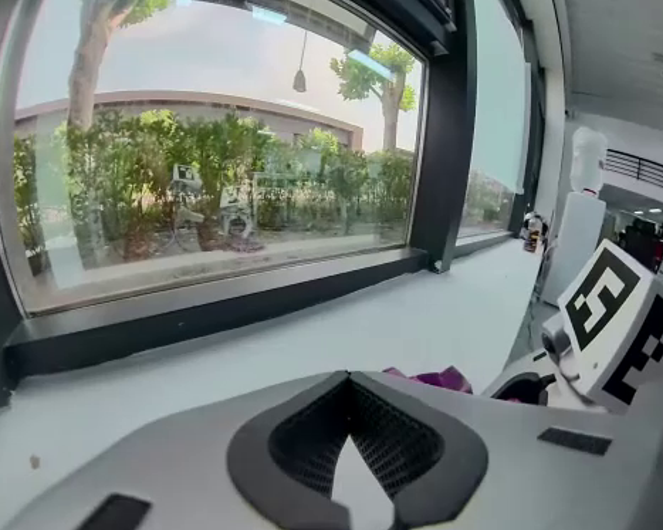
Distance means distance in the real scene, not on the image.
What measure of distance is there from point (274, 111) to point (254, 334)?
0.368m

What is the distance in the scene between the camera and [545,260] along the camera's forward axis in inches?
46.62

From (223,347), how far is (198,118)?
33.6 centimetres

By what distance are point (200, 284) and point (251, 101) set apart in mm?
308

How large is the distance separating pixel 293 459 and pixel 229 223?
1.166 ft

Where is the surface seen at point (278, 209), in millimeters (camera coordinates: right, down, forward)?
(-99, -104, 391)

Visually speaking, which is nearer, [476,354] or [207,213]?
[476,354]

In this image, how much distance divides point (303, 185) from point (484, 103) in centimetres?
102.0

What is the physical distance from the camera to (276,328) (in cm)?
31.1

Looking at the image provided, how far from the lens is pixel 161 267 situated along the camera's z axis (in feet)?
0.970

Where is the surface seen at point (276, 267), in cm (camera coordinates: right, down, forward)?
(-10.3, 0.5, 39.5)

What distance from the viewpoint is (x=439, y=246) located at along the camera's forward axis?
544mm

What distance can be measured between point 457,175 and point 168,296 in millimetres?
648

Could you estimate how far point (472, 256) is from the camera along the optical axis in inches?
30.75

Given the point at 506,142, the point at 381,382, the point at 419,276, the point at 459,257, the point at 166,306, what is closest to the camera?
the point at 381,382

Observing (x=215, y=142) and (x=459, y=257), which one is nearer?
(x=215, y=142)

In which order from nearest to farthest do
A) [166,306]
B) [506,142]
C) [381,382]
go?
[381,382] < [166,306] < [506,142]

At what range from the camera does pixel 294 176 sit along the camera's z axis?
0.388 meters

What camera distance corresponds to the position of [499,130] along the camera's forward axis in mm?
892

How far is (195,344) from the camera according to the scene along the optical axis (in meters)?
0.257

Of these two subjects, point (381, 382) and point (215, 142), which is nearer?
point (381, 382)

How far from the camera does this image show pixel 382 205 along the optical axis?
0.542m

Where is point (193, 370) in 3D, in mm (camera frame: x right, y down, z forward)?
(-167, 125, 220)
